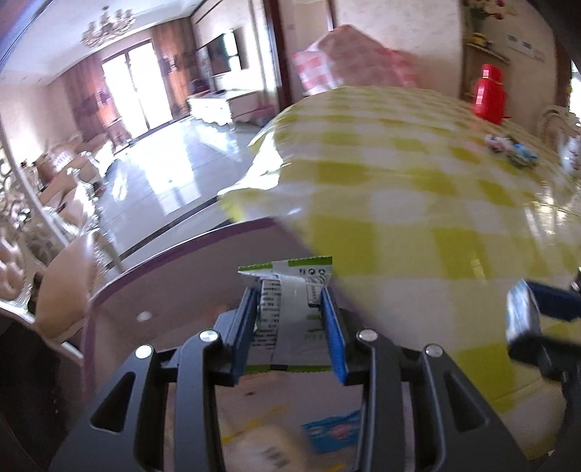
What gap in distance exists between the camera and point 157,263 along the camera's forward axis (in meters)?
0.207

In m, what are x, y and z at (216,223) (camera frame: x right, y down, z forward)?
(-0.498, -0.109, 1.471)

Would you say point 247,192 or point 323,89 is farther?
point 323,89

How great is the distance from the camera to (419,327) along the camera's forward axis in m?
0.122

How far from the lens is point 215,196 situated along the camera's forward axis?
169.8cm

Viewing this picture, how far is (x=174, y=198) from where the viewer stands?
5.843 ft

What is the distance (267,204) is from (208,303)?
0.138m

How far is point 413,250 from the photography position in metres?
0.164

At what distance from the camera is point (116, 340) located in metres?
0.182

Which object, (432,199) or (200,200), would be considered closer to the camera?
(432,199)

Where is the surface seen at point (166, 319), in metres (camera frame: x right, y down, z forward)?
(-0.153, 0.100, 0.235)

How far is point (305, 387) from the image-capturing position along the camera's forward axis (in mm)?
191

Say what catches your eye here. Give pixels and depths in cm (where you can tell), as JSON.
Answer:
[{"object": "yellow-and-white checked cloth", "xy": [418, 189], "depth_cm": 21.9}, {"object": "blurred blue packet", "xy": [332, 432]}, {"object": "white-and-green snack packet", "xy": [291, 291], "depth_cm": 11.2}, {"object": "glossy tiled floor", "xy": [171, 171], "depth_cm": 220.4}, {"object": "red flask", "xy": [488, 94]}]

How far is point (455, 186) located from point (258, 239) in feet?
0.819

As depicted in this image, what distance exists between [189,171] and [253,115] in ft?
4.204

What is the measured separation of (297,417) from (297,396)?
2.4 centimetres

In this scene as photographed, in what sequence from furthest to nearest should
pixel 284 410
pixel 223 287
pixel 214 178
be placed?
pixel 214 178 > pixel 223 287 > pixel 284 410

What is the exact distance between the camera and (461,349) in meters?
0.103
